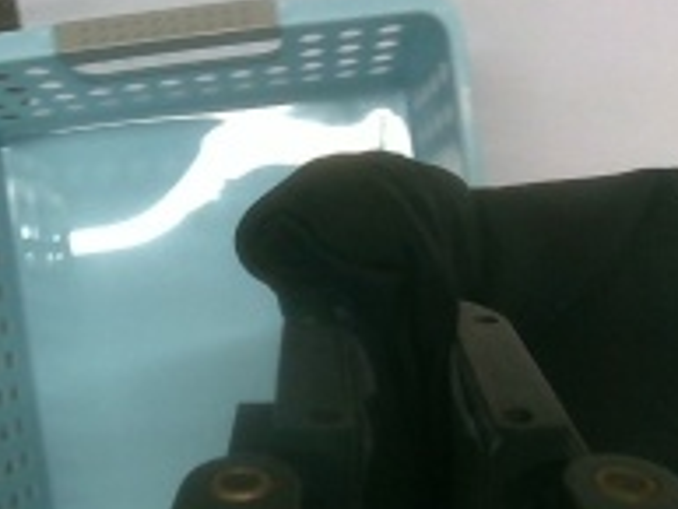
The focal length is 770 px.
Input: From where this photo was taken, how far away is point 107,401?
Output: 350 millimetres
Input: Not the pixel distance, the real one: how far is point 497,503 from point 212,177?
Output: 293 millimetres
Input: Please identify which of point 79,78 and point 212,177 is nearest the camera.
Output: point 79,78
